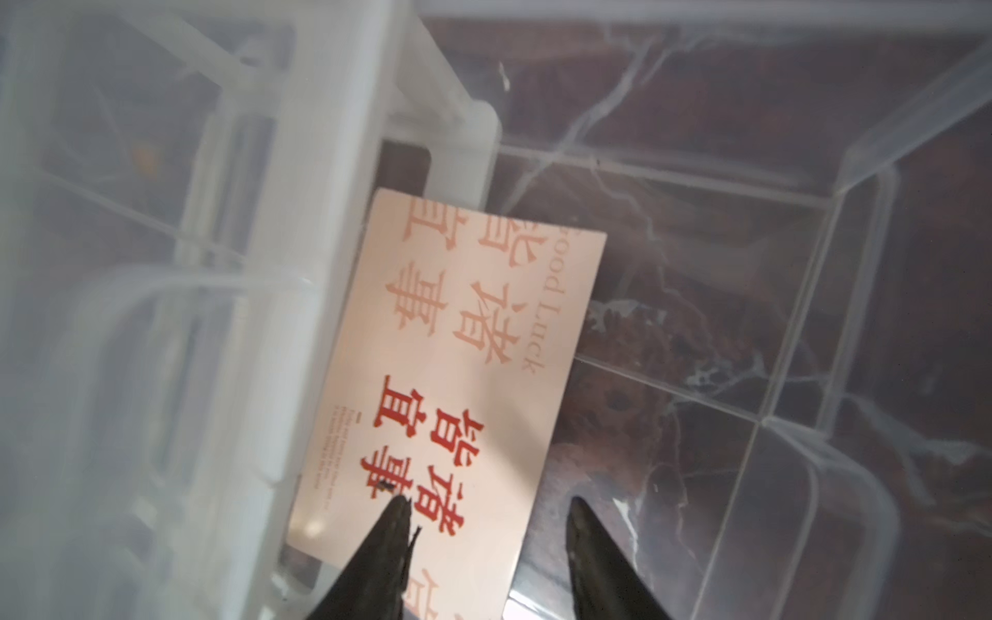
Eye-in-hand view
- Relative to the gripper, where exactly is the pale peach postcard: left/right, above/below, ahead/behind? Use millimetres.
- Left 5 millimeters, up 38 millimeters and forward 56 millimeters.
